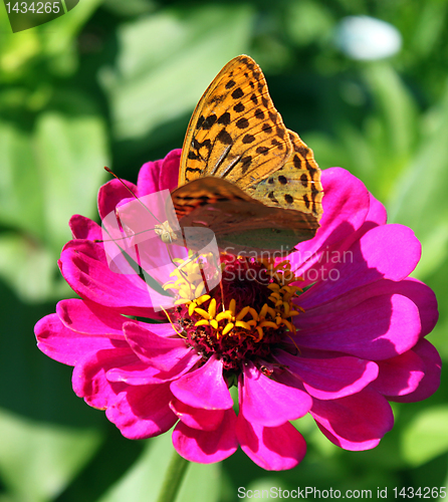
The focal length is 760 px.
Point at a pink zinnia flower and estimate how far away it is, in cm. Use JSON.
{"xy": [255, 334], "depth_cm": 17.0}
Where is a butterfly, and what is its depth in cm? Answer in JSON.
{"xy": [244, 170], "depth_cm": 17.2}
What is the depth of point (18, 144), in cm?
24.6
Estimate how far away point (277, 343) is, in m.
0.176
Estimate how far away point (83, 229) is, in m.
0.174
